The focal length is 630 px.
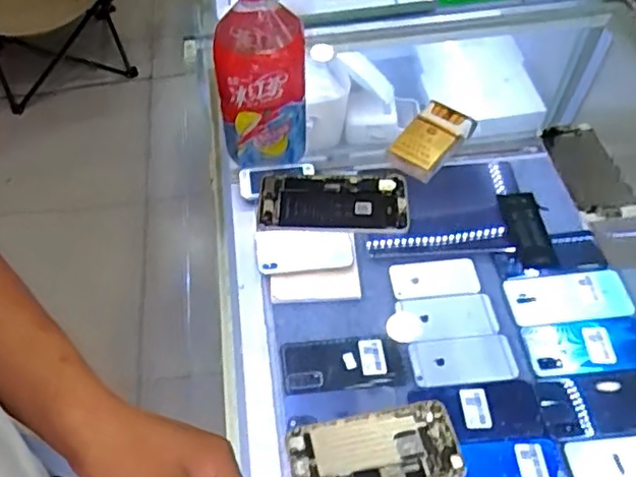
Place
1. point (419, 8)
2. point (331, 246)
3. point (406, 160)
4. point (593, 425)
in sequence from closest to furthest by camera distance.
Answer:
1. point (406, 160)
2. point (593, 425)
3. point (419, 8)
4. point (331, 246)

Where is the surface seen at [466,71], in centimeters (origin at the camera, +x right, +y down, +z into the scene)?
(25.9, -29.5, 116.4)

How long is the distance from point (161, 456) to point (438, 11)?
728 mm

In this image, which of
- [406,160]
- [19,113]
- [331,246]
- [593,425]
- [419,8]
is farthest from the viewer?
[19,113]

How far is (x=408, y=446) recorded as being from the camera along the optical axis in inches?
21.00

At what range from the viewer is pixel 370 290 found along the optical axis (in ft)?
3.05

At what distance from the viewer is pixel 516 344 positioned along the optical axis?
0.88 meters

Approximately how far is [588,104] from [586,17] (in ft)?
0.71

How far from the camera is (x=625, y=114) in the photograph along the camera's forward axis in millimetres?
1069

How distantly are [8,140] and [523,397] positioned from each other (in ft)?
6.07

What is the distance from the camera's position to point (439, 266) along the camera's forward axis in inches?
37.54

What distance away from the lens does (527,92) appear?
3.702ft

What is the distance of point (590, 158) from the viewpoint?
29.43 inches

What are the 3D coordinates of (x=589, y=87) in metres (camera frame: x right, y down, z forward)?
(0.415, -0.233, 1.039)

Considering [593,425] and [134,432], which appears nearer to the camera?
[134,432]

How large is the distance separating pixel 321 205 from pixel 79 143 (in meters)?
1.65

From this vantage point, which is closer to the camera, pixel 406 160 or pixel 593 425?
pixel 406 160

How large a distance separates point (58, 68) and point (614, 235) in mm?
1811

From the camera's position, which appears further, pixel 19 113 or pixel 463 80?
pixel 19 113

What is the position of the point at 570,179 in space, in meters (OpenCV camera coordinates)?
(0.286, -0.067, 0.768)

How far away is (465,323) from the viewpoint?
0.90 m

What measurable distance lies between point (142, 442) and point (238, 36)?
1.399 feet

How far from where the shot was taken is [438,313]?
2.981 feet
